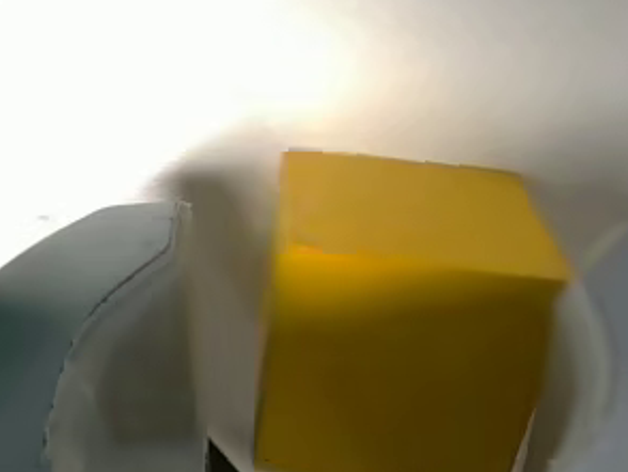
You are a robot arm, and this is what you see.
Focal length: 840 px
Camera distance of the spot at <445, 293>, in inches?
It's roughly 4.2 in from the lens.

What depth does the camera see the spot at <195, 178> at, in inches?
That's 6.0 in.

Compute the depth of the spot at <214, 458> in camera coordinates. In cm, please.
Looks like 18.1 cm.

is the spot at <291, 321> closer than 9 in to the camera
yes

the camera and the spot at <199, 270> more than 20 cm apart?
no

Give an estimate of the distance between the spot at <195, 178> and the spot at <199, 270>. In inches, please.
I get 0.8 in.

